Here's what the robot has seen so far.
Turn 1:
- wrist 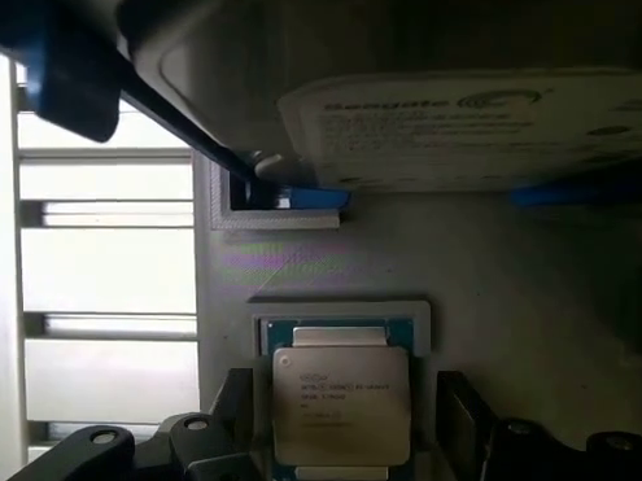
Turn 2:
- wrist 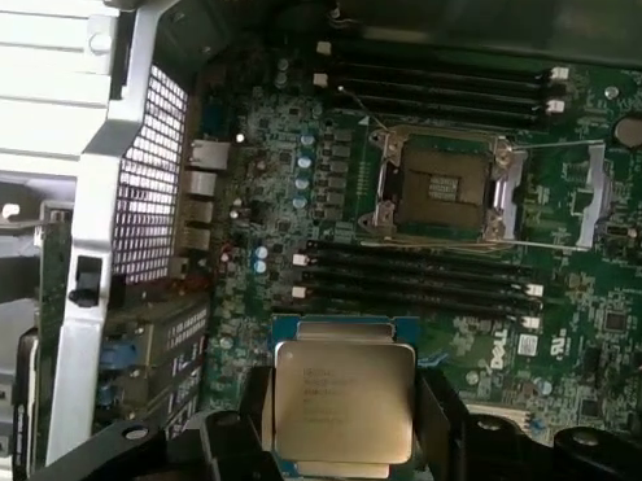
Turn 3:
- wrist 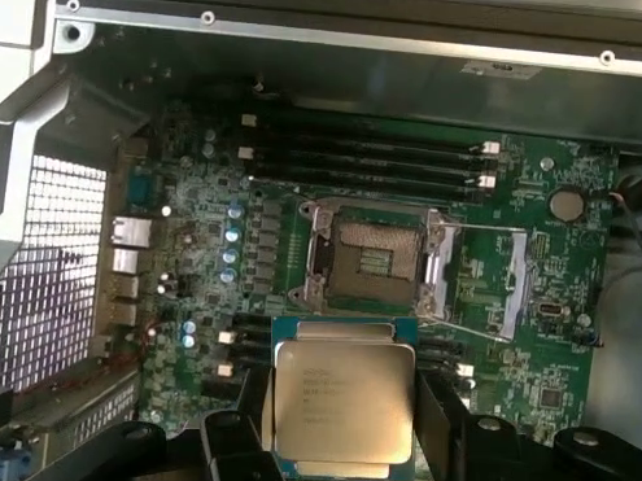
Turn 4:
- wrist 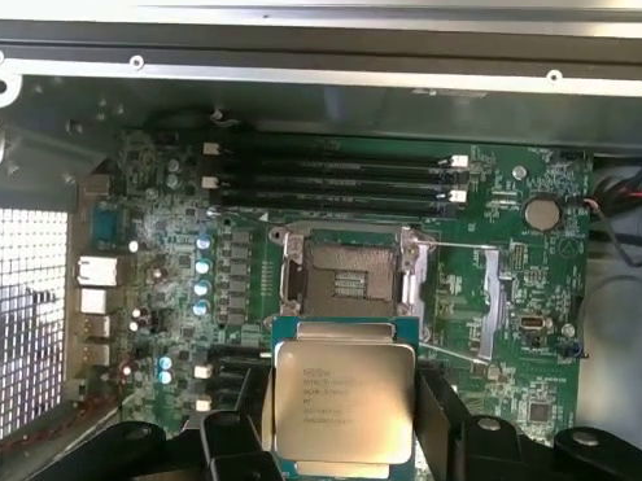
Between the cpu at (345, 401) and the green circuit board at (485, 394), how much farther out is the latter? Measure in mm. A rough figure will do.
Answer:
178 millimetres.
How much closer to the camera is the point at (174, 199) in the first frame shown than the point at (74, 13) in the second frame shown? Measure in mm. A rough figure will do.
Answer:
191 millimetres.
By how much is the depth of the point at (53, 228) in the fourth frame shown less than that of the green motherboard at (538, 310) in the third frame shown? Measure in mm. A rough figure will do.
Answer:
45 millimetres.
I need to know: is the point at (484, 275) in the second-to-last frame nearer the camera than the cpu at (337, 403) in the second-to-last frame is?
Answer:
No.
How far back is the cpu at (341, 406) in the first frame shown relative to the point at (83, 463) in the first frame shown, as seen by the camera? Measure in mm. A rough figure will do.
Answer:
69 millimetres.
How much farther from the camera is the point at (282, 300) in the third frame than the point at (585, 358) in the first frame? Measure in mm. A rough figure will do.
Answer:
167 millimetres.
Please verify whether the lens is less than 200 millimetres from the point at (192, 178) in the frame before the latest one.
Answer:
No.
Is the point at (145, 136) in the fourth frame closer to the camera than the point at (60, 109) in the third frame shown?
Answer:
No.
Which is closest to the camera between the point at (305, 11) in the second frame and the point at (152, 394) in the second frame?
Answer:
The point at (152, 394) in the second frame.
